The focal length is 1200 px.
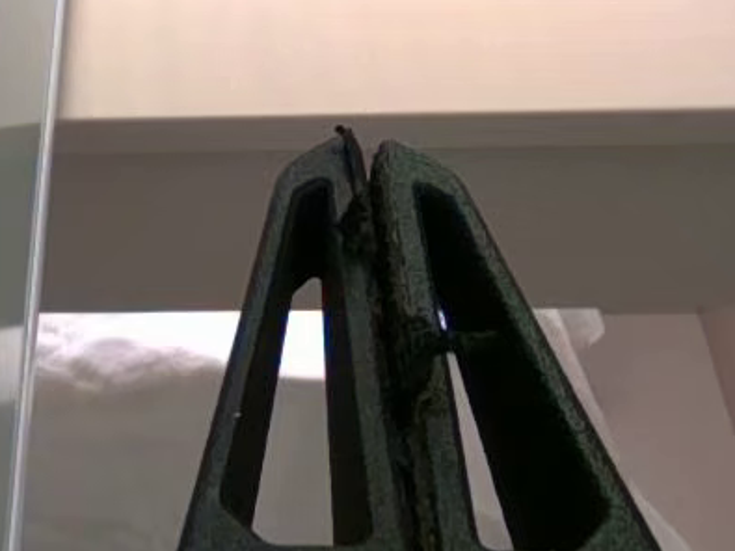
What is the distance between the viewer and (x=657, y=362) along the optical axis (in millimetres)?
963

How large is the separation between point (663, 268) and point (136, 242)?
0.191 metres

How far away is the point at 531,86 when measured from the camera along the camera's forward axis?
39.6 cm

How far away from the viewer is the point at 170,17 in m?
0.418

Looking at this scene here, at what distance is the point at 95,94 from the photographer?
15.28 inches

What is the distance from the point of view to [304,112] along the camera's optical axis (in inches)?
15.12

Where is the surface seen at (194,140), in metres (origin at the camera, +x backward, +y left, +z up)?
(-0.387, 0.057, 0.044)

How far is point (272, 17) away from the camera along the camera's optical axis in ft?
1.376

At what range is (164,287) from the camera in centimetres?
43.1

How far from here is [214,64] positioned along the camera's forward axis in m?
0.400

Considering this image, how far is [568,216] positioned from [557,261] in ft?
0.072

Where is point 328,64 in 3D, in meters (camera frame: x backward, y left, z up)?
(-0.402, 0.014, 0.071)

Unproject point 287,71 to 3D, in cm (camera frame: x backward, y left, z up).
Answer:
(-40.0, 2.8, 6.8)

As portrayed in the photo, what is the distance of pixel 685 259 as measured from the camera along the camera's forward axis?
0.445m

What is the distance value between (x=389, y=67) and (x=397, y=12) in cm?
3.1
